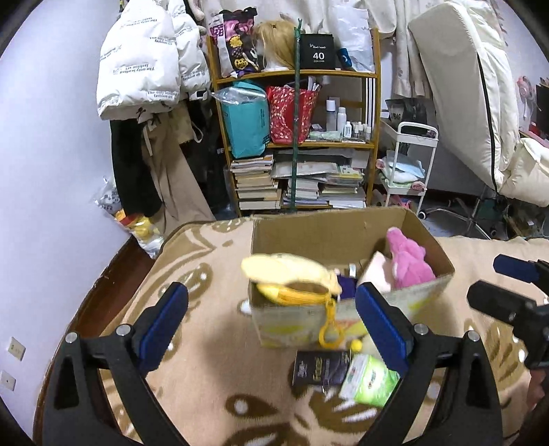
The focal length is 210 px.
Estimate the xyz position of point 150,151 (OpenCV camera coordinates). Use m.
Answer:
(-0.515, -0.298, 0.751)

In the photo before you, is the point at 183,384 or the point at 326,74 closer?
the point at 183,384

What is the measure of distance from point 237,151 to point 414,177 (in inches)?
30.63

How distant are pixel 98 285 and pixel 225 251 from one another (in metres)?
0.926

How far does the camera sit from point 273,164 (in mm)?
995

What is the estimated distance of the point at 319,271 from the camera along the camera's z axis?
0.713 feet

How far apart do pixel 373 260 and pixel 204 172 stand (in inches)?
37.90

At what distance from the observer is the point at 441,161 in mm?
1036

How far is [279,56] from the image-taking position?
690 mm

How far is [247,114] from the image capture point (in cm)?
76.4

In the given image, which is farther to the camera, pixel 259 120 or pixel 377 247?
pixel 259 120

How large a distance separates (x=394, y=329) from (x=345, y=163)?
40.74 inches

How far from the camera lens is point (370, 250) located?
0.335 meters

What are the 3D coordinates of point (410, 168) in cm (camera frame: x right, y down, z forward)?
(59.8, -23.8, 78.4)

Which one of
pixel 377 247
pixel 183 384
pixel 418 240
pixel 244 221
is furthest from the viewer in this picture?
pixel 244 221

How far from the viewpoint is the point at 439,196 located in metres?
1.159

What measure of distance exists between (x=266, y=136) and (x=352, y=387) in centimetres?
90.2

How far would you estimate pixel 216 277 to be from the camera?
1.170ft

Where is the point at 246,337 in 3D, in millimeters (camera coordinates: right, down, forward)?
(-39, 157, 263)

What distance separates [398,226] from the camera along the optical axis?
31.0 cm

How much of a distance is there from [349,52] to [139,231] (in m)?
1.253

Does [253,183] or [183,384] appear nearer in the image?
[183,384]

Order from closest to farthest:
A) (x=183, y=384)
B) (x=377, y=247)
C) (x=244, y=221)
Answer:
1. (x=183, y=384)
2. (x=377, y=247)
3. (x=244, y=221)
